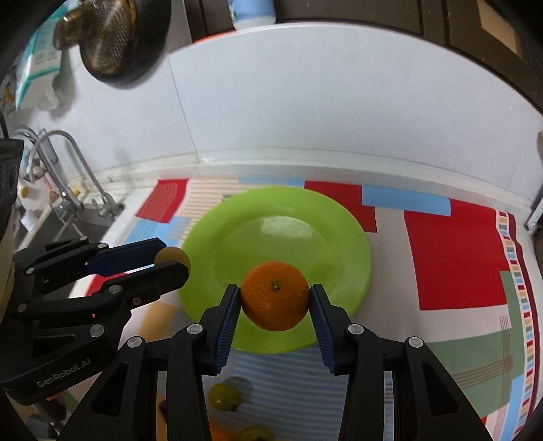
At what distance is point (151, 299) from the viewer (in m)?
0.10

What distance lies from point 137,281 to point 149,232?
24.4 cm

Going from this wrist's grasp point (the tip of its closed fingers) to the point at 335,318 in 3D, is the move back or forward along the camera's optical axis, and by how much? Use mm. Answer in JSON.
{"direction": "back", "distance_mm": 45}

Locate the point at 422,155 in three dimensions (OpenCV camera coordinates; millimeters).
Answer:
(216, -114, 235)

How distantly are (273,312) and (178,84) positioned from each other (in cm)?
32.6

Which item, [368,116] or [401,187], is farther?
[401,187]

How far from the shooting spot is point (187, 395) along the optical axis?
0.04 m

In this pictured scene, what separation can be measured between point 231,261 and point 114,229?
11.05 inches

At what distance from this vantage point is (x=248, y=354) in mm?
172

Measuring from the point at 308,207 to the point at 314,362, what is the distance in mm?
187

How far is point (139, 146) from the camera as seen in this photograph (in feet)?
1.10

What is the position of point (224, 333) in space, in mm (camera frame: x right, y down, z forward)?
(-21, 43, 81)

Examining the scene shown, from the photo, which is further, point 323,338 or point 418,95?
point 418,95

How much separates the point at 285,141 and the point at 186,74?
18.4 centimetres

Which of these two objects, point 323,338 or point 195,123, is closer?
point 323,338

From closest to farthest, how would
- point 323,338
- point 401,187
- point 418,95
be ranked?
point 323,338, point 418,95, point 401,187

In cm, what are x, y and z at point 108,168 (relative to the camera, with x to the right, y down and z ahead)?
(-43.9, -17.2, 40.1)

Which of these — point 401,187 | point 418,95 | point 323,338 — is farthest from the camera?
point 401,187

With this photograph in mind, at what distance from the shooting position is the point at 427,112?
18.4 cm

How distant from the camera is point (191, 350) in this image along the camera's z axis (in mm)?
63

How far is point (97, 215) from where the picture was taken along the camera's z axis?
396 millimetres

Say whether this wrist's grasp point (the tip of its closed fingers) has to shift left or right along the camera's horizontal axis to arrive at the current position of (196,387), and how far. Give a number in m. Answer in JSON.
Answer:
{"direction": "left", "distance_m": 0.025}

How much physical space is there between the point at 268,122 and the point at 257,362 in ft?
0.96

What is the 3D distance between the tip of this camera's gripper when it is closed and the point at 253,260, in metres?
0.11

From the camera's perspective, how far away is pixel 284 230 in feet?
0.85

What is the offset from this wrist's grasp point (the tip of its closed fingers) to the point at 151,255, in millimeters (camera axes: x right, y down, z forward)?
(-89, -21, 2)

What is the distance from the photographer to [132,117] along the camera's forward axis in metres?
0.28
